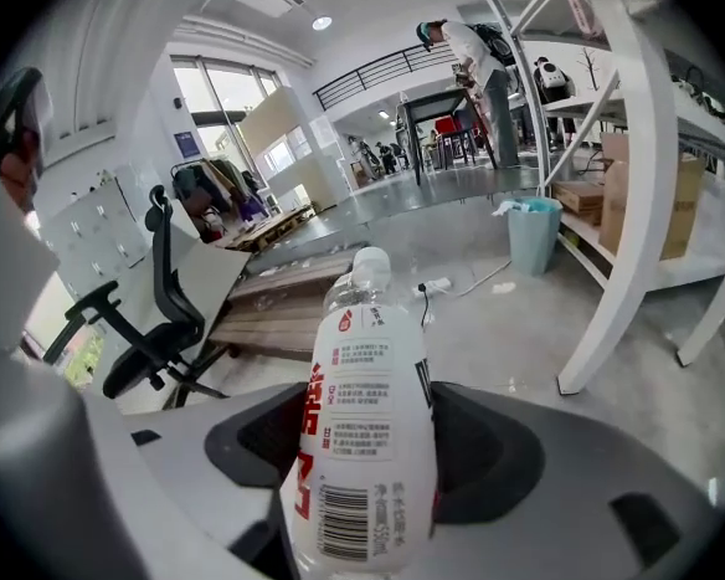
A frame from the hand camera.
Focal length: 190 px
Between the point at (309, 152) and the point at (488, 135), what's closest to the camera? point at (488, 135)
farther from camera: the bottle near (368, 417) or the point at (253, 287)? point at (253, 287)
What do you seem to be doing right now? I seem to be gripping or about to grip a bottle.
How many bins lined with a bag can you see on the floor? There is one lined bin on the floor.
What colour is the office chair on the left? The office chair is black.
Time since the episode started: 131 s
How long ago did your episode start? 131 seconds ago
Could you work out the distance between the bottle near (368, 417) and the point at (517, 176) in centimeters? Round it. 145
